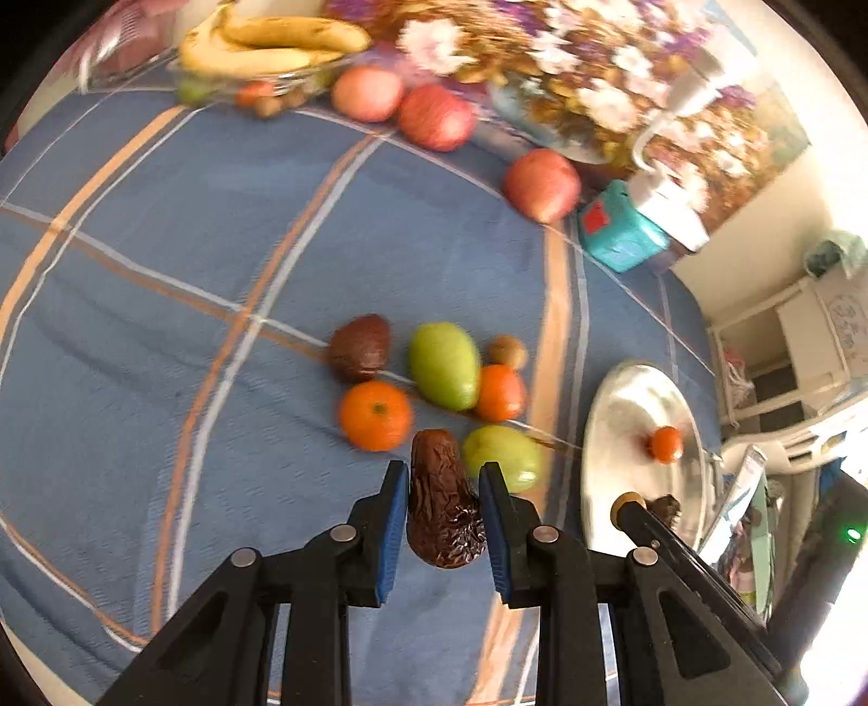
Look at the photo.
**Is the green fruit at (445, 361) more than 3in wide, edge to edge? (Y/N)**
N

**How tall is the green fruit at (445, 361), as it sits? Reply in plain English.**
It stands 1.2in high.

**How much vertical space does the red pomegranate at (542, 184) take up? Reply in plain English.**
I'd say 2.3in.

